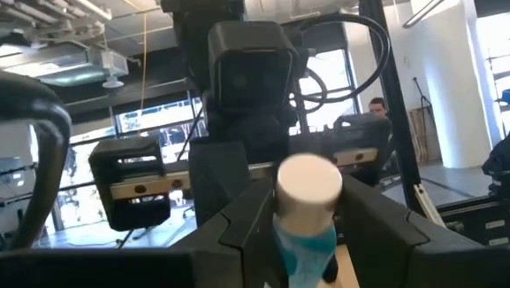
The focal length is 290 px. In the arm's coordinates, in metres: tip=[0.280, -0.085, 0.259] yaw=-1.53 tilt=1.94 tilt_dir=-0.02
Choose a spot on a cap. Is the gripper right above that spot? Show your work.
Cap: pixel (308, 181)
Where the gripper would land: (320, 251)
Gap right in the image ≈ -0.001 m
Gap up in the image ≈ -0.015 m (as if seen from straight overhead; perspective puts the point's pixel above the landing spot)
Image right, in the arm's axes = (cos(yaw), sin(yaw)) = (cos(-1.53), sin(-1.53)) = (0.041, -0.999)
Image up, in the arm's axes = (-sin(yaw), cos(yaw)) = (0.999, 0.041)
Move = gap right * image right + gap up * image up = -0.001 * (0.041, -0.999) + (-0.015) * (0.999, 0.041) = (-0.015, 0.000) m
Target = tip + move = (0.280, -0.085) + (-0.015, 0.000) = (0.265, -0.085) m
Distance to move = sqrt((-0.015)^2 + 0.000^2) = 0.015 m
Lined up (within 0.02 m)? 0.015 < 0.02, so yes
